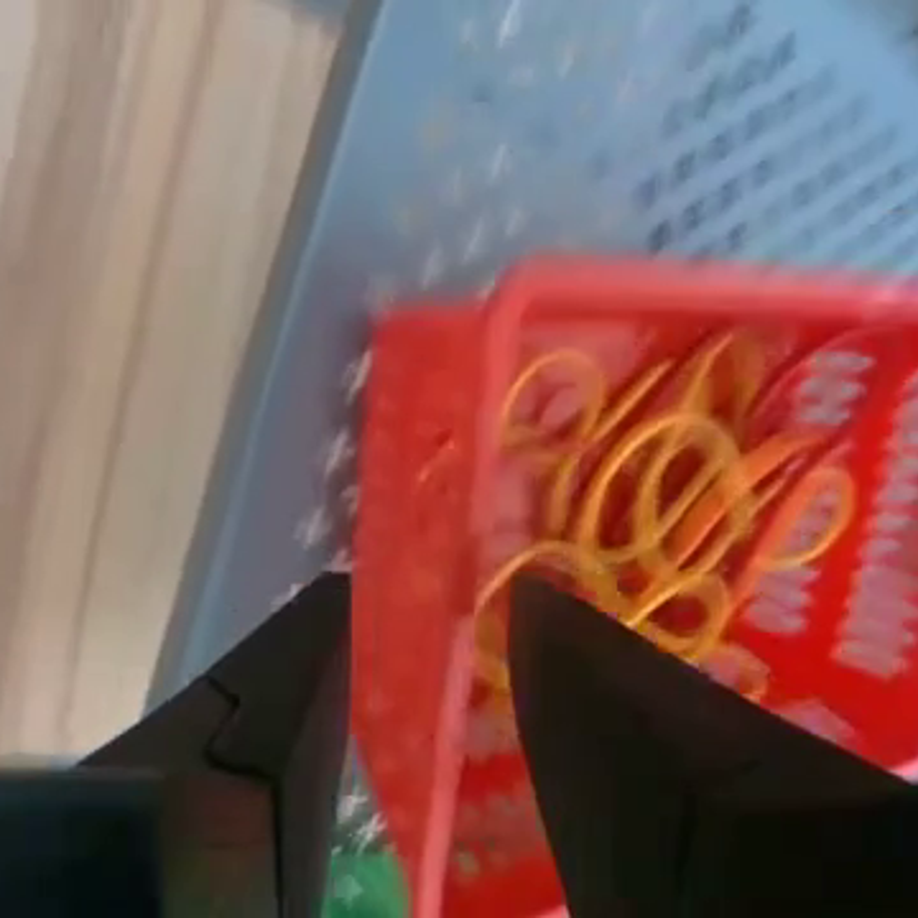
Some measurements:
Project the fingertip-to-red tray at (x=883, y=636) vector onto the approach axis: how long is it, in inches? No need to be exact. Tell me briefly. Around 3 inches forward.
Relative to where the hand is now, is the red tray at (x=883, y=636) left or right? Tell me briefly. Right.
